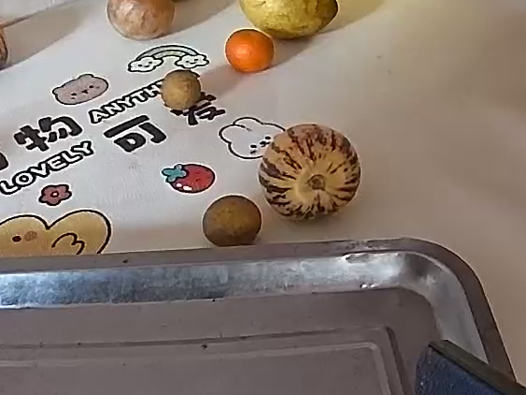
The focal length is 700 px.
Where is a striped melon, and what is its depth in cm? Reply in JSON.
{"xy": [310, 172], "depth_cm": 35.5}
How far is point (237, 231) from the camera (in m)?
0.359
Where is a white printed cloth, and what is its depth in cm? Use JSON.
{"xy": [509, 95], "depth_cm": 46.0}
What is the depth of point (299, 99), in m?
0.470
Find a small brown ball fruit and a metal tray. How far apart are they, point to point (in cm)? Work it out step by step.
Small brown ball fruit: at (231, 219), depth ≈ 36.0 cm
Metal tray: at (163, 283), depth ≈ 33.1 cm
Gap in the image plane ≈ 4.4 cm
Depth gap = 36.0 - 33.1 = 2.9 cm
Distance = √(gap in the image plane² + depth gap²) = √(4.4² + 2.9²) = 5.3 cm
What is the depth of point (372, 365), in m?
0.297
